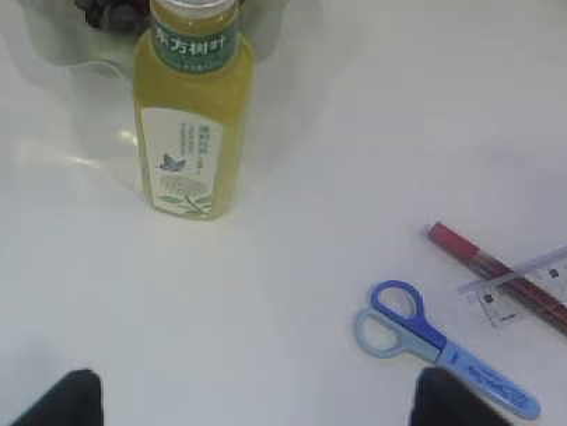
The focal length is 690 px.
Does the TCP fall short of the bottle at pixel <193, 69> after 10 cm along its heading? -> Yes.
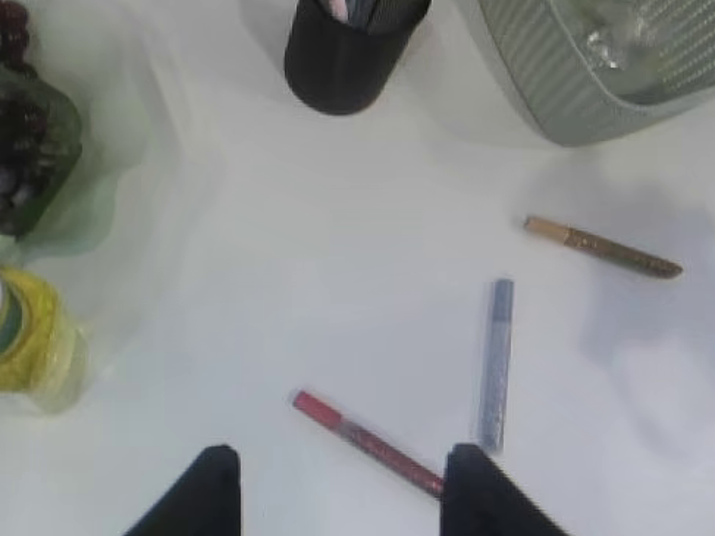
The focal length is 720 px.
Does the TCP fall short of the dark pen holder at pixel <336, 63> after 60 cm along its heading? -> No.
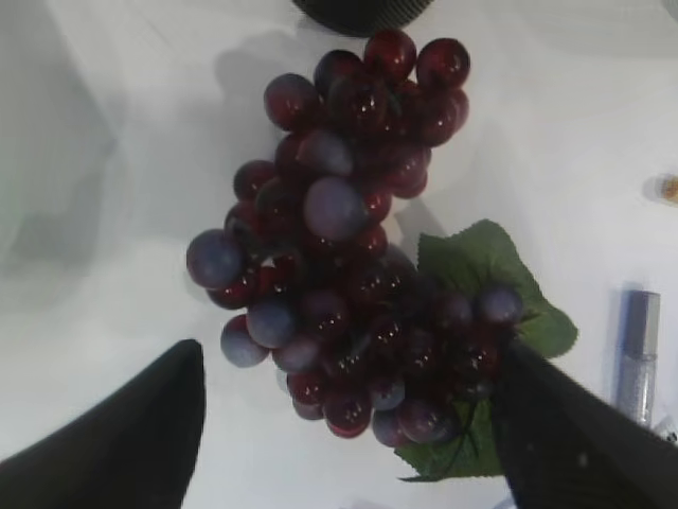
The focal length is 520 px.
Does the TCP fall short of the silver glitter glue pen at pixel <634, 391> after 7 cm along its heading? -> Yes.
